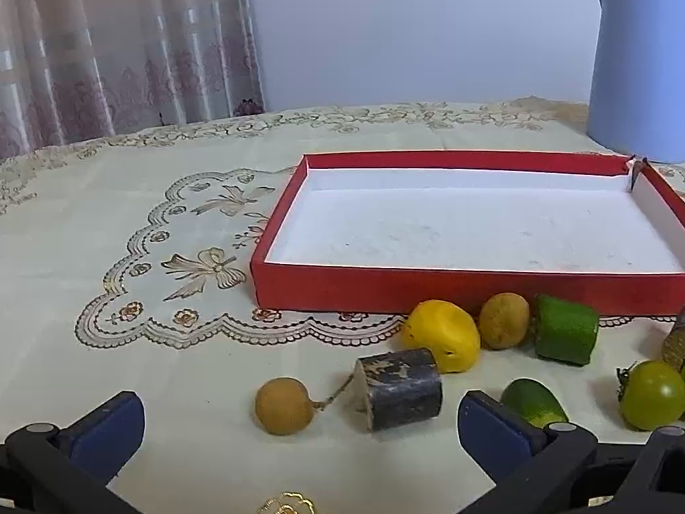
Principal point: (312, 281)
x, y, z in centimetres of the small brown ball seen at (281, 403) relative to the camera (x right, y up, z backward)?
(-0.9, -5.7, -22.2)
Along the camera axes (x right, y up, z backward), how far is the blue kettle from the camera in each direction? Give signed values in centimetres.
(40.1, 19.8, -45.2)
